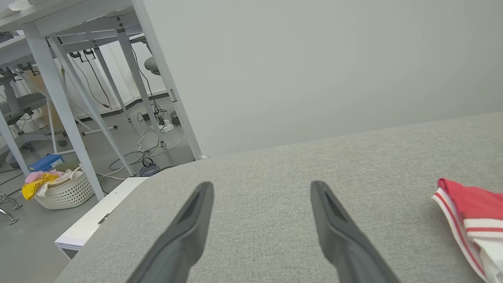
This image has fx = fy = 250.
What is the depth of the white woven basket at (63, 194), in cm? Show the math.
Real size ≈ 12.4 cm
Opposite edges: (60, 184), (68, 207)
Apparent size = √((68 − 60)² + (207 − 184)²) = 24 px
Depth = focal length × real size / apparent size = 250 × 12.4 / 24 = 129.2 cm
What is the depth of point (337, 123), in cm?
65.4
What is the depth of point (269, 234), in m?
0.266
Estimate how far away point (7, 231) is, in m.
1.265
